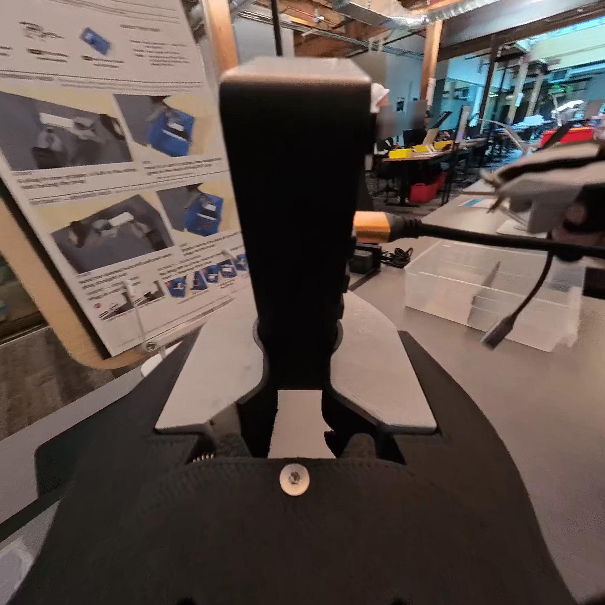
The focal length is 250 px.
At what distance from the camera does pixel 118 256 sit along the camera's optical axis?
0.338m

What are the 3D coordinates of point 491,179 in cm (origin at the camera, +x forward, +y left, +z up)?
(24.5, -18.3, 11.9)

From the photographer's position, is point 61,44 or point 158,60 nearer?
point 61,44

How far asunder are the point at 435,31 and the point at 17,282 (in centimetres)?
720.5

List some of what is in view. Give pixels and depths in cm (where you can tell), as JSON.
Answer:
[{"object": "clear divided plastic box", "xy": [442, 281]}, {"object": "instruction board", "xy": [108, 196], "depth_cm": 32.9}, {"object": "black USB hub", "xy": [294, 196], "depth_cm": 4.7}, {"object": "grey plug", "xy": [497, 334], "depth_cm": 41.5}, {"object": "orange plug", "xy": [371, 226], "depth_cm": 8.9}]

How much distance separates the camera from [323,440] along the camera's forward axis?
356mm

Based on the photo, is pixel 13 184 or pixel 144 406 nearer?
pixel 144 406

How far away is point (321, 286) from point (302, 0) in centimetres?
605.0

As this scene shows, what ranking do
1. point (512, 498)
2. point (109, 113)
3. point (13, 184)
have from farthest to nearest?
point (109, 113) > point (13, 184) > point (512, 498)

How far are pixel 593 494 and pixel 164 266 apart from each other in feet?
1.944

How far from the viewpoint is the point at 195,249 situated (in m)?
0.401

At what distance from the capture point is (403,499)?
0.155 feet

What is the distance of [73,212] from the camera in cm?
30.8

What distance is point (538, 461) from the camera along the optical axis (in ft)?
1.020

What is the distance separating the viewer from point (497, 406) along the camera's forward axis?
37.5 centimetres

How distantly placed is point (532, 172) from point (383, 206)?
4591 mm

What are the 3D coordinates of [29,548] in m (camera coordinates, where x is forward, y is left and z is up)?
(0.284, 0.305, -0.274)

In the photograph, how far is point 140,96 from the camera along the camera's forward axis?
34.4cm
